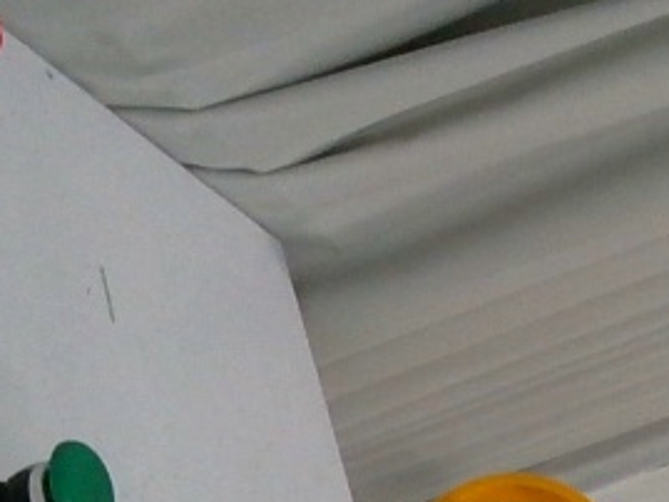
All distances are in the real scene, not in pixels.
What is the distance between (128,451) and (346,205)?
1.227 ft

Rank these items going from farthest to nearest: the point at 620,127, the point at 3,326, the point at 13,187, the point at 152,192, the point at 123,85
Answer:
the point at 620,127 → the point at 152,192 → the point at 123,85 → the point at 13,187 → the point at 3,326

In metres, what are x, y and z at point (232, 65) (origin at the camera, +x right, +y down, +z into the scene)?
(-0.066, -0.121, 0.688)

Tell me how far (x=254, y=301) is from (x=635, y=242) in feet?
1.242

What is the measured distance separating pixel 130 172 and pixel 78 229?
112 millimetres

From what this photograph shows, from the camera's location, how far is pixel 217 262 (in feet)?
2.703

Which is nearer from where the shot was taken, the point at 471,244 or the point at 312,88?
the point at 312,88

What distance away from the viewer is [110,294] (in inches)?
24.95

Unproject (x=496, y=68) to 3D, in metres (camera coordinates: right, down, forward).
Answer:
(0.118, -0.131, 0.729)

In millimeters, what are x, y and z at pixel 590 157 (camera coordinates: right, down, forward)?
(236, -85, 908)

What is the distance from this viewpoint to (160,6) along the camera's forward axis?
0.627 meters

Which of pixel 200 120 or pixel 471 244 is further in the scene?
pixel 471 244

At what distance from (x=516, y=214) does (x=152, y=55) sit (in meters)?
0.421

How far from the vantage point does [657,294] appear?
3.755ft

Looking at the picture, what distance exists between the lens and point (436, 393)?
1.258 metres

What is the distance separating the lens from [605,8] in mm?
693

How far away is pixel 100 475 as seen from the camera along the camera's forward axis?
0.398 metres

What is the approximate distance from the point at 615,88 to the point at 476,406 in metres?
0.680

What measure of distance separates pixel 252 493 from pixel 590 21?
412 mm

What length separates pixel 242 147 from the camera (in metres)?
0.785

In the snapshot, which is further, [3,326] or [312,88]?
[312,88]

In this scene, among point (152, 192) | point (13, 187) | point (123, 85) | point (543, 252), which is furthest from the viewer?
point (543, 252)

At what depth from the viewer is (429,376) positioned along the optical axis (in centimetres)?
118.6
